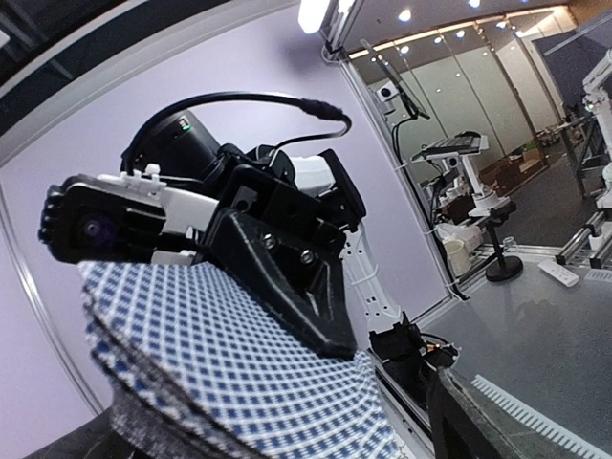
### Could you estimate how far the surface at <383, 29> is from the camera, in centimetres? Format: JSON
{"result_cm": 344.6}

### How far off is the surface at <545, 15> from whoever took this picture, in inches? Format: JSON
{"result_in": 142.3}

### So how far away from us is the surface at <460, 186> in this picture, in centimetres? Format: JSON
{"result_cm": 124.1}

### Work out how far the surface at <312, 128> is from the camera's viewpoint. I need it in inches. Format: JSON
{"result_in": 30.3}

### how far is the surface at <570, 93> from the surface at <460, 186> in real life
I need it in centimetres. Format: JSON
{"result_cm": 257.0}

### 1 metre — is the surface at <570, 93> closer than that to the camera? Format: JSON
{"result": false}

